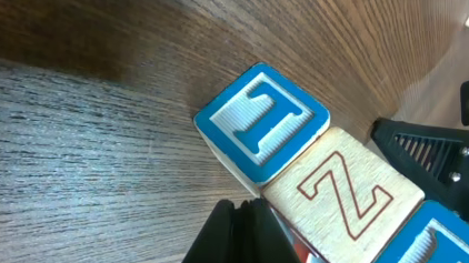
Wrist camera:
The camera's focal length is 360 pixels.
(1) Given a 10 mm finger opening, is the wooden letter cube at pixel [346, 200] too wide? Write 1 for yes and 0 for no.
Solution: 1
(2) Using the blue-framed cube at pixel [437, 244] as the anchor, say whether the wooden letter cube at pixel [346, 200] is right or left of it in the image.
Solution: left
